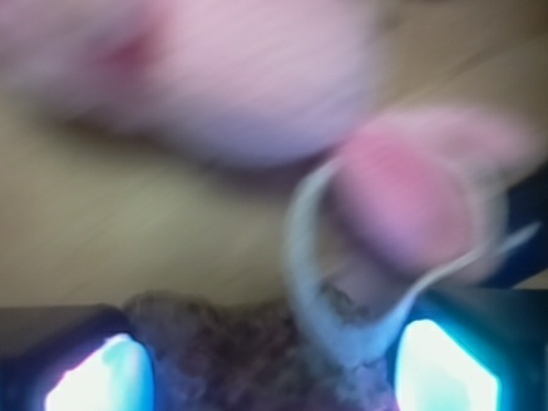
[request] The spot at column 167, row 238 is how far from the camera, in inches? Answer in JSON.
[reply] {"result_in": 2.9}
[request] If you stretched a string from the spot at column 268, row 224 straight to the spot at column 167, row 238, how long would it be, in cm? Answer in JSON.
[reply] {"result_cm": 1.8}
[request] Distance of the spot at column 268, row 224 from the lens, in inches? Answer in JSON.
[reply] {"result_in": 3.0}
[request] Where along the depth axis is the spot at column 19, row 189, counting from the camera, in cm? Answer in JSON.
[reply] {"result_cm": 7.0}
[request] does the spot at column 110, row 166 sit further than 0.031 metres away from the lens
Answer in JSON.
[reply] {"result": true}
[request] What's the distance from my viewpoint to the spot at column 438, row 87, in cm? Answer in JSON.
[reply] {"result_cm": 7.3}
